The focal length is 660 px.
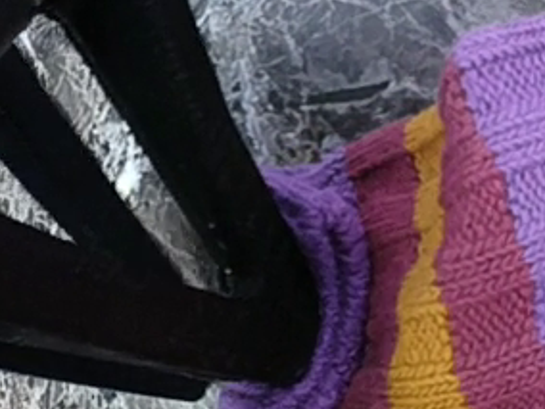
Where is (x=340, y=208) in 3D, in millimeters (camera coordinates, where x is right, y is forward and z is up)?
(10, 98, -1)

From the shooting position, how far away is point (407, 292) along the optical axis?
82 millimetres

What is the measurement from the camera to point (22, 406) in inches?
6.48

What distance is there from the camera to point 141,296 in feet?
0.247

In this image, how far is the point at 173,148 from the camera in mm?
84

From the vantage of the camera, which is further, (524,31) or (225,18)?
(225,18)

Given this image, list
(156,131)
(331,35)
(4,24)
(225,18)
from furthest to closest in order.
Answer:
1. (225,18)
2. (331,35)
3. (156,131)
4. (4,24)

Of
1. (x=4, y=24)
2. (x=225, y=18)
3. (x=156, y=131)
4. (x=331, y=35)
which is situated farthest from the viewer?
(x=225, y=18)

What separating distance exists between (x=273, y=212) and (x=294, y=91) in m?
0.033

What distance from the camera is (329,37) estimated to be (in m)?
0.114

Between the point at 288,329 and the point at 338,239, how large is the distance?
1.5cm

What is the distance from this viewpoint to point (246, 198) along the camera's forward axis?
0.088 meters

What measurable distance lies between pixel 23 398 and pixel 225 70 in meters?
0.104

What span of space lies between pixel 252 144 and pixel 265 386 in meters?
0.047

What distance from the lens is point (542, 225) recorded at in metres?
0.071

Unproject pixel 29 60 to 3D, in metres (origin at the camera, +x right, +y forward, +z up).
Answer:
(-0.079, 0.201, 0.047)

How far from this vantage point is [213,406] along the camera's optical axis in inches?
4.59

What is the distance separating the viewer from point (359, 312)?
93 mm

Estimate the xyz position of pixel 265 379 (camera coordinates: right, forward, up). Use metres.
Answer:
(-0.001, 0.092, -0.025)

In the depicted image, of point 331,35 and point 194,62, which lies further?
point 331,35

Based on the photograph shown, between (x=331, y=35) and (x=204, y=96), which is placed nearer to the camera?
(x=204, y=96)

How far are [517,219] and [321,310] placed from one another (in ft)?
0.115
